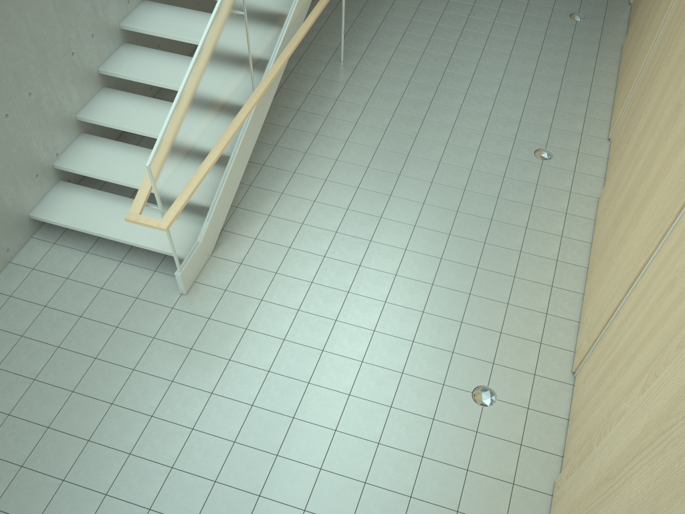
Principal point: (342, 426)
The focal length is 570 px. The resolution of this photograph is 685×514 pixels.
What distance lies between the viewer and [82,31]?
16.0 feet

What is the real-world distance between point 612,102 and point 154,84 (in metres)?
4.80

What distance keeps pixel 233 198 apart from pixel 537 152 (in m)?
3.09

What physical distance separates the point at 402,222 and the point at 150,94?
10.4 ft

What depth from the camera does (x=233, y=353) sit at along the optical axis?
173 inches

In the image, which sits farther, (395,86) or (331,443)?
(395,86)

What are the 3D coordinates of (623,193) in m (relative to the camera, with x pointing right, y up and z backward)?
(2.21, 1.84, -4.47)

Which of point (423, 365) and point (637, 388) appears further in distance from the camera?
point (423, 365)

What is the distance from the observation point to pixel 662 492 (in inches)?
88.2

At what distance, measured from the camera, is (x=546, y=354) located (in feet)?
14.7

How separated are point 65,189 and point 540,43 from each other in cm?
571

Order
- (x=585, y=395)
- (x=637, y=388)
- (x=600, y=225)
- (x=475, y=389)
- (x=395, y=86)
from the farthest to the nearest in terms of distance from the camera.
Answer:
(x=395, y=86), (x=600, y=225), (x=475, y=389), (x=585, y=395), (x=637, y=388)

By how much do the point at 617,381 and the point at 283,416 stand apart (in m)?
2.20

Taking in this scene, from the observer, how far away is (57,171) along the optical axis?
5.04 m

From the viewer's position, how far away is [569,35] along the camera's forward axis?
6.90 metres

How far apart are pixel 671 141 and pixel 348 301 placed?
2.43 m

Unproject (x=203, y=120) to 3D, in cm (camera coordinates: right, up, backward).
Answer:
(-103, 226, -419)

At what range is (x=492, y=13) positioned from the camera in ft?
23.3

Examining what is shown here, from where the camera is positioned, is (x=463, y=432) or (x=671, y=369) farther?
(x=463, y=432)

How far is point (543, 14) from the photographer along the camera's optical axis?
714 cm

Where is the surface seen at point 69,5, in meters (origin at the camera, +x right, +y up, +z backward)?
(-2.24, 3.45, -4.65)

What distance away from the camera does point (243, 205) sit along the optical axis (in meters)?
5.25

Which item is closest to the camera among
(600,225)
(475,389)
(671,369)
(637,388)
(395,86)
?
(671,369)
